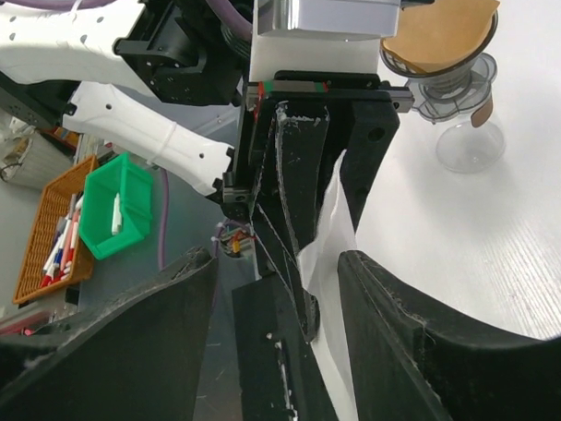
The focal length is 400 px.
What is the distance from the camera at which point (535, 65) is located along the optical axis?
0.533 meters

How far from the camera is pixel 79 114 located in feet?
1.440

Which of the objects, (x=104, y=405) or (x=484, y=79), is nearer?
(x=104, y=405)

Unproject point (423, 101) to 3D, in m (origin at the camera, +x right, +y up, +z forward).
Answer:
(0.155, 0.119, 0.429)

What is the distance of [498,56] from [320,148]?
531 mm

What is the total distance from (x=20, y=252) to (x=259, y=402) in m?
2.470

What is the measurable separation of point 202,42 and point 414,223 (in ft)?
1.214

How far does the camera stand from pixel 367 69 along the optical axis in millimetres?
179

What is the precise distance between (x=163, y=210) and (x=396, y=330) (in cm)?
72.0

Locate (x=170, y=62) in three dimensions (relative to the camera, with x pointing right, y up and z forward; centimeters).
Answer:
(-7.6, 10.2, 27.2)

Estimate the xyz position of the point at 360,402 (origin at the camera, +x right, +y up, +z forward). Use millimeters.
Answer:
(23, -55, 115)

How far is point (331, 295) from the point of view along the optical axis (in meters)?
0.193

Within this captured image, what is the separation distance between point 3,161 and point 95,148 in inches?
77.50

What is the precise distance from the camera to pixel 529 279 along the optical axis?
42.9 centimetres

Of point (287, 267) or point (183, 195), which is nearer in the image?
point (287, 267)

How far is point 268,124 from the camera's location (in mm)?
176

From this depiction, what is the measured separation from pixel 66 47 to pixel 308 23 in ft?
0.883

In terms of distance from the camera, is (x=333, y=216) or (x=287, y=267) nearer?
(x=333, y=216)

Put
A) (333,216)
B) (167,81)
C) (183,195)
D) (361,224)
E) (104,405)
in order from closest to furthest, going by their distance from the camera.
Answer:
(104,405), (333,216), (167,81), (361,224), (183,195)

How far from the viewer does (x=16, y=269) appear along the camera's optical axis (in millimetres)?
2376

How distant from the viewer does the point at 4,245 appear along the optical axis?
2369 millimetres

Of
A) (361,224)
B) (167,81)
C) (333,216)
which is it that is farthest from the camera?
(361,224)

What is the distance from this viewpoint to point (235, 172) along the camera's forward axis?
229mm
